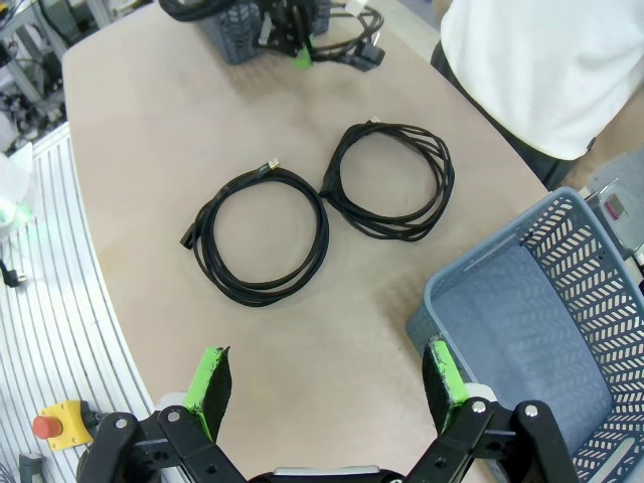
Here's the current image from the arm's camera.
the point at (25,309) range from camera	53.8 centimeters
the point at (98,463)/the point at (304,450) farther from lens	the point at (304,450)
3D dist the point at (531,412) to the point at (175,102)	60.1 centimeters
